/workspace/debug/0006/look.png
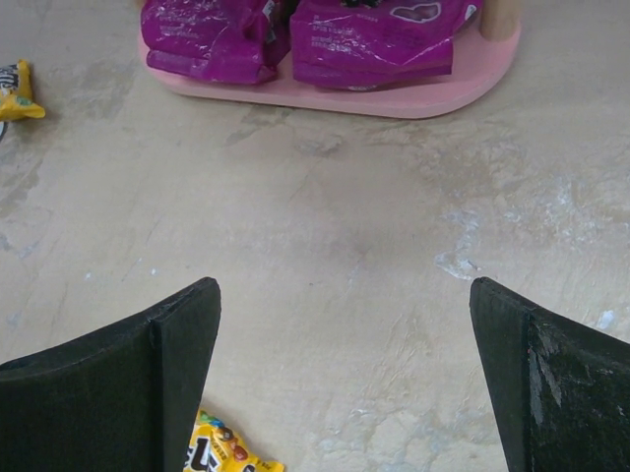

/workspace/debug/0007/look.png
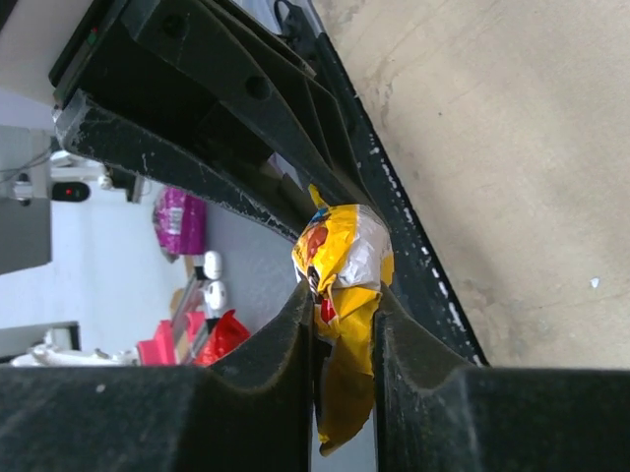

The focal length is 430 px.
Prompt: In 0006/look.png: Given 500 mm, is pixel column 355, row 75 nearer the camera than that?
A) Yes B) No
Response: A

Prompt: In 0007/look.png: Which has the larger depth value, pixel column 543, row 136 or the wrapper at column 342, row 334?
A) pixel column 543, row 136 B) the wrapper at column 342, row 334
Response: A

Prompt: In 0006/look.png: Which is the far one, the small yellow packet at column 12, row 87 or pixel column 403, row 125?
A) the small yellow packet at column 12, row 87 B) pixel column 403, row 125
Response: A

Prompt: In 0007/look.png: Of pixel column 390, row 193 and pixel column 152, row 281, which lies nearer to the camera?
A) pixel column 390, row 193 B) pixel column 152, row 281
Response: A

